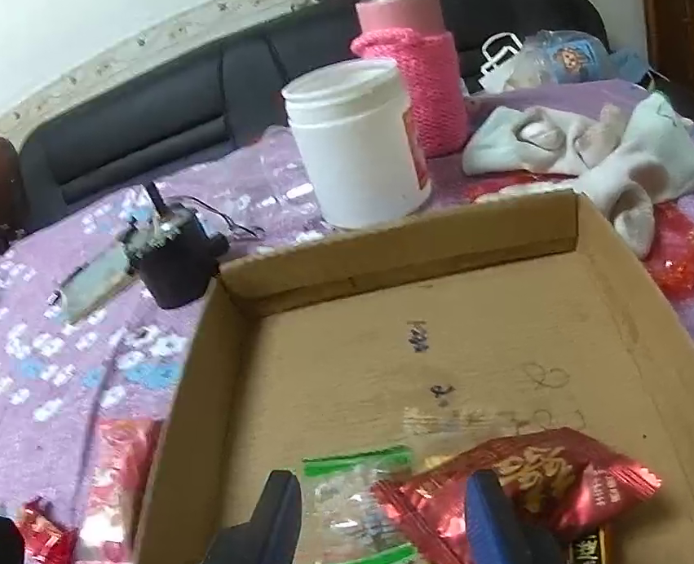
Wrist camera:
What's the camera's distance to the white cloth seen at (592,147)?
11 inches

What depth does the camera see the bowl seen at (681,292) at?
not in this picture

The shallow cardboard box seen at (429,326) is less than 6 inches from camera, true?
no

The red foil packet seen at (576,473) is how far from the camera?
5 inches

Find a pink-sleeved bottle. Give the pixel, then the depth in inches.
(408,41), 14 inches

